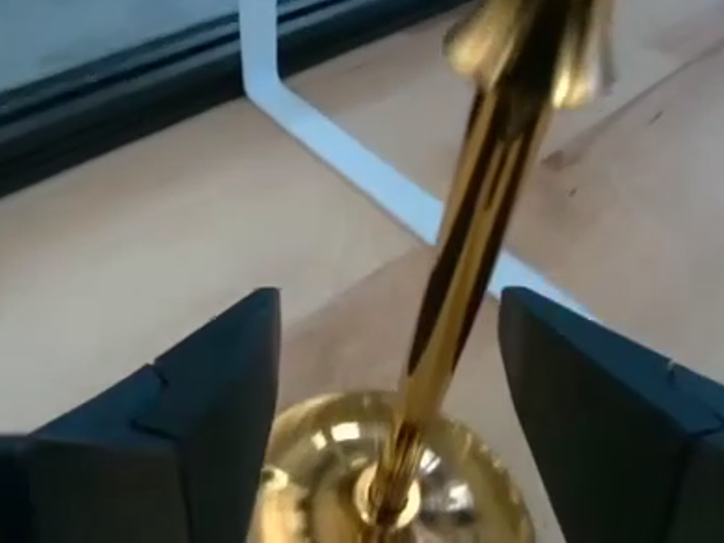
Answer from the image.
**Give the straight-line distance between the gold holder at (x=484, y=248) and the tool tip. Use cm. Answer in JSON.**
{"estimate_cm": 5.6}

